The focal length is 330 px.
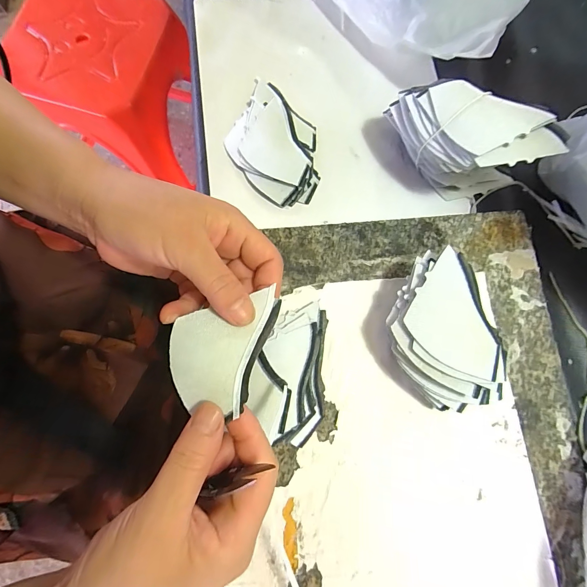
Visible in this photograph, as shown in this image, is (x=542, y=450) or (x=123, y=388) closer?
(x=542, y=450)

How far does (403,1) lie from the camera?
312mm

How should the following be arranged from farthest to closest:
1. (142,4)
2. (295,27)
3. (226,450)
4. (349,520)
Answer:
1. (142,4)
2. (295,27)
3. (349,520)
4. (226,450)

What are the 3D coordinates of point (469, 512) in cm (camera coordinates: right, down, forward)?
(13.5, 16.8, 25.4)

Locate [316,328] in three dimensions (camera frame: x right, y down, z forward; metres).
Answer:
(0.018, 0.029, 0.268)

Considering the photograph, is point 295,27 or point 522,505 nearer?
point 522,505

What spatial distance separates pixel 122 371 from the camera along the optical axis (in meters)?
0.343

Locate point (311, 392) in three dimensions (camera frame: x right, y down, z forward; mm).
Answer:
(14, 77, 259)

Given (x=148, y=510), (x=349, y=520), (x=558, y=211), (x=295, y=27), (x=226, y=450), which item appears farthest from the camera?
(x=295, y=27)

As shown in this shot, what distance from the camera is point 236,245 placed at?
22.1 centimetres

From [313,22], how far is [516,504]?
0.515m

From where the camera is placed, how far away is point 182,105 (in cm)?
116.8

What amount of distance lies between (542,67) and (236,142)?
380 millimetres

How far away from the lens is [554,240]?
334 millimetres

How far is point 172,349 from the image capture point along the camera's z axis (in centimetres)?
20.8

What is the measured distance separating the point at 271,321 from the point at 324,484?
14.4 centimetres

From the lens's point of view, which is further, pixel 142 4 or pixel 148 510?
pixel 142 4

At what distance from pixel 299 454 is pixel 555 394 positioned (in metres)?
0.215

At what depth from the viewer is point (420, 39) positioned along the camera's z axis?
1.036ft

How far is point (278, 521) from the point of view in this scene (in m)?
0.251

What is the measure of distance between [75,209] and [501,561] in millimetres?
388

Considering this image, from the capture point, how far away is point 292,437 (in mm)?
253

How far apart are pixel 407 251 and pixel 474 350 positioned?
10.4cm
